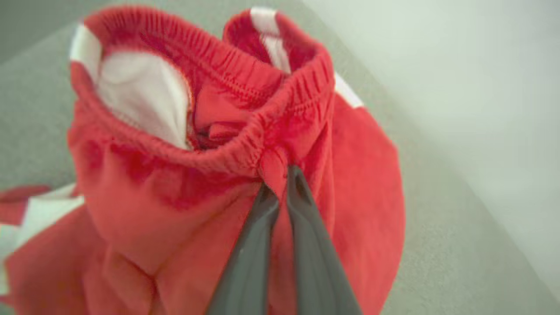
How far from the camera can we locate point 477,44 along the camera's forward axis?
29.1 centimetres

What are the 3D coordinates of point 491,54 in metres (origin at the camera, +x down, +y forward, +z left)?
(-0.168, 0.293, -0.310)

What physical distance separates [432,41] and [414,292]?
0.351 m

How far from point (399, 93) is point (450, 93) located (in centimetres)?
8.1

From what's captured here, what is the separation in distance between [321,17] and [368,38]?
86 mm

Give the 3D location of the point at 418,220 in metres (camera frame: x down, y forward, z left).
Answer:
(0.062, 0.247, -0.162)

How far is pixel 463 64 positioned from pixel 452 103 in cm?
7.1

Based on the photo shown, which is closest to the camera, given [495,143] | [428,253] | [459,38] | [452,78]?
[428,253]

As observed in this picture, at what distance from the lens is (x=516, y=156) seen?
0.381m

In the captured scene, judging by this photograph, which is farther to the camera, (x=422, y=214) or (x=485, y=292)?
(x=485, y=292)

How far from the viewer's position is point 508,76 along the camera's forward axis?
0.302m

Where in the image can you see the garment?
(145, 197)

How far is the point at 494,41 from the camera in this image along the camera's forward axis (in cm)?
28.0

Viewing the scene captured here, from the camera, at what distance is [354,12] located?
1.075 feet

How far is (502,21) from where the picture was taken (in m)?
0.261

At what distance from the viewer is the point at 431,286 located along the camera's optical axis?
0.231 m

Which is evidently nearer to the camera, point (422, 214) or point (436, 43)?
point (422, 214)

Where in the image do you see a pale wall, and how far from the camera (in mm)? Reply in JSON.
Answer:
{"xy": [460, 88], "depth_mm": 343}

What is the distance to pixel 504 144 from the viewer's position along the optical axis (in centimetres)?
37.6
